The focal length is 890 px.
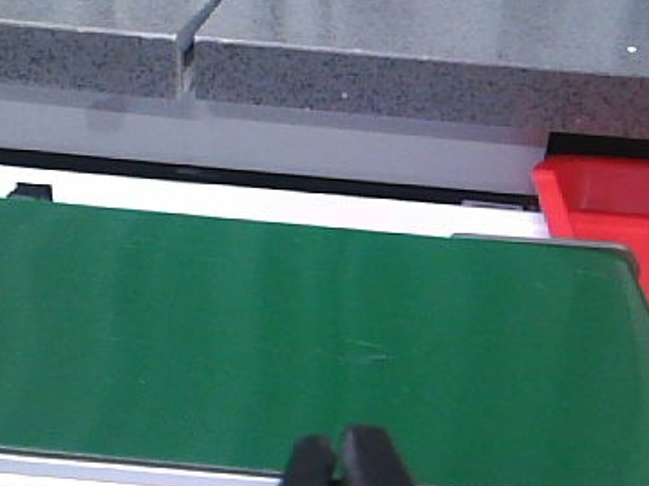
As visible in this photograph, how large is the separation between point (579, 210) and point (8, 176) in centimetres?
36.0

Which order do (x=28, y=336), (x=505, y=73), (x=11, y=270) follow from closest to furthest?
(x=28, y=336) < (x=11, y=270) < (x=505, y=73)

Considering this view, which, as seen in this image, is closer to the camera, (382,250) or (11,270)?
(11,270)

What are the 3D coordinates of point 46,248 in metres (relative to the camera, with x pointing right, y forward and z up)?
(-0.110, 0.354, -0.002)

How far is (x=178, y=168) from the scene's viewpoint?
580 mm

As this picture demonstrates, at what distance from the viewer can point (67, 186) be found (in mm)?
559

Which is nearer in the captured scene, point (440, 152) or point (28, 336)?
point (28, 336)

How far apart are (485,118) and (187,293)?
0.259 m

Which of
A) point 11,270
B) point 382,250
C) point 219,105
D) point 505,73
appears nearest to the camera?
point 11,270

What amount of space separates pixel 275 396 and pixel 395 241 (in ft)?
0.369

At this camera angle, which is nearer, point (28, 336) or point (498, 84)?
point (28, 336)

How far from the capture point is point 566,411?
0.933 feet

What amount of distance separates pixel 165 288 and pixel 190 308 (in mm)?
17

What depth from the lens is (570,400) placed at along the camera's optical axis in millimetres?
290

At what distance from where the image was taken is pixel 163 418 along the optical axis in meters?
0.271

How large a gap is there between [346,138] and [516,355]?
0.271 meters

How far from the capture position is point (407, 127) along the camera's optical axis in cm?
54.1

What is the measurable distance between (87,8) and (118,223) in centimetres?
24.4

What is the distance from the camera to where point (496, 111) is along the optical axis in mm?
523

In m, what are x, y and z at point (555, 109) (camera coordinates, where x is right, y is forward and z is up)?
(0.134, 0.518, 0.078)

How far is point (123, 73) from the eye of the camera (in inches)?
21.04

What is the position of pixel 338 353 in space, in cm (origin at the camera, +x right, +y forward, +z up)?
(0.5, 30.5, -3.8)

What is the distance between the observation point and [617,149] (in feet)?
1.769
